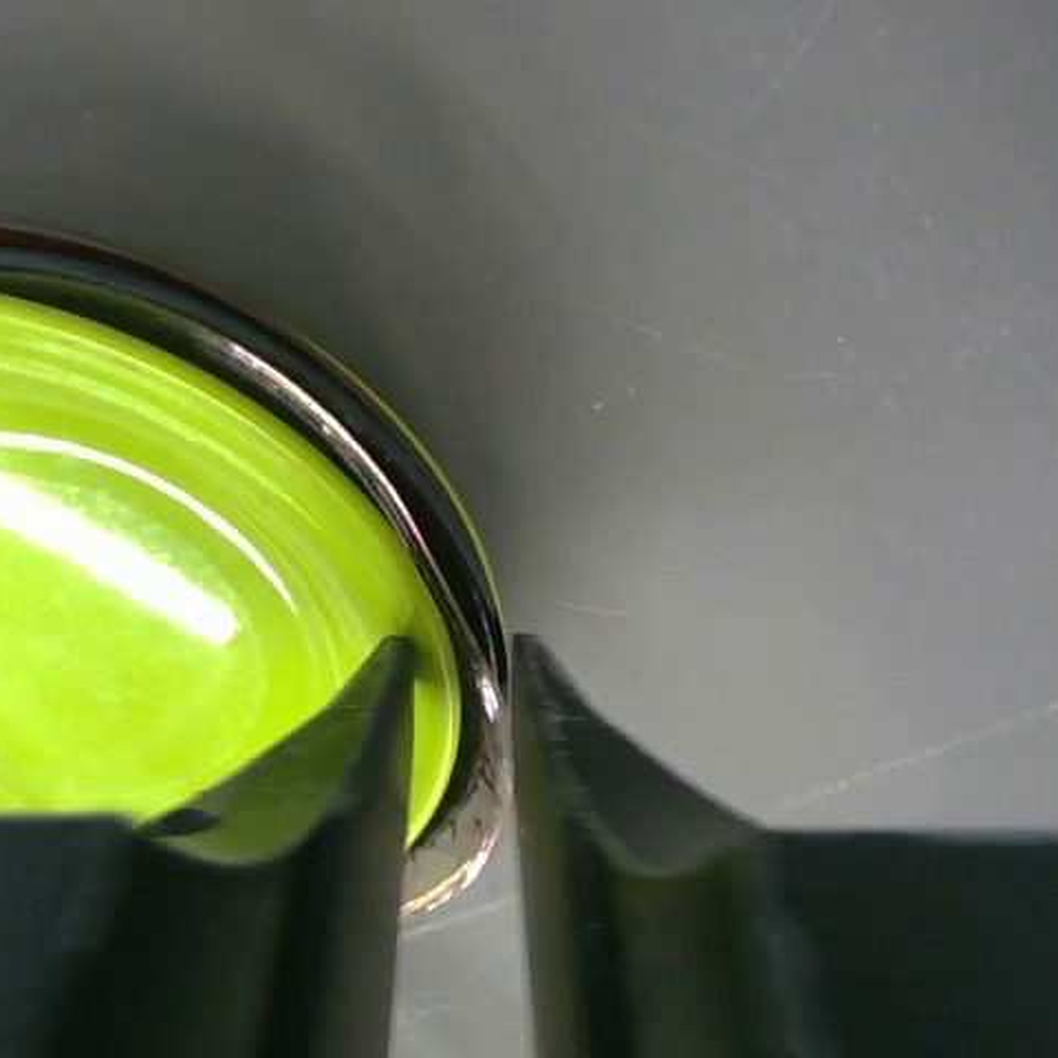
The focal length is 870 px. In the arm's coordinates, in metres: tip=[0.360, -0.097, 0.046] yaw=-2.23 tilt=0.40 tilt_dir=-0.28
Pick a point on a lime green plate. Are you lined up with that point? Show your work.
Lime green plate: at (76, 578)
Where the gripper would land: (463, 653)
Offset right in the picture ≈ -0.070 m
Offset up in the picture ≈ 0.008 m
Picture right, in the arm's axes = (cos(yaw), sin(yaw)) = (cos(-2.23), sin(-2.23)) = (-0.612, -0.790)
Picture up, in the arm's axes = (-sin(yaw), cos(yaw)) = (0.790, -0.612)
Move = offset right × picture right + offset up × picture up = -0.070 × (-0.612, -0.790) + 0.008 × (0.790, -0.612) = (0.049, 0.050) m
New position = tip + move = (0.360, -0.097) + (0.049, 0.050) = (0.409, -0.047) m
Distance to move = √(0.049² + 0.050²) = 0.070 m
Lined up (within 0.02 m)? 0.070 ≥ 0.02, so no
